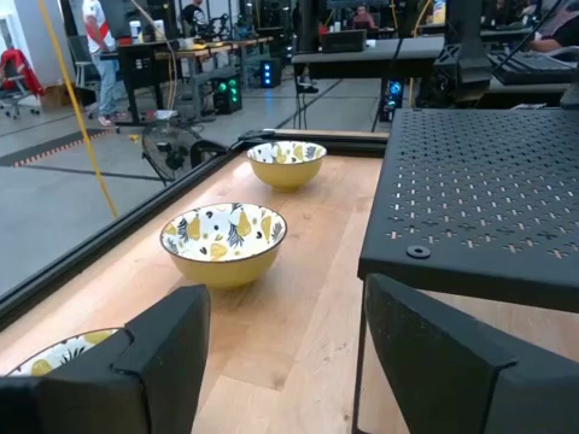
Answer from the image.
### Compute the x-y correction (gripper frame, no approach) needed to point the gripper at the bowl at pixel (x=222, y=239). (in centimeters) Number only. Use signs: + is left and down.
(4.0, 11.2)

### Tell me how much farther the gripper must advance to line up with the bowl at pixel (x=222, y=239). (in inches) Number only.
12.0

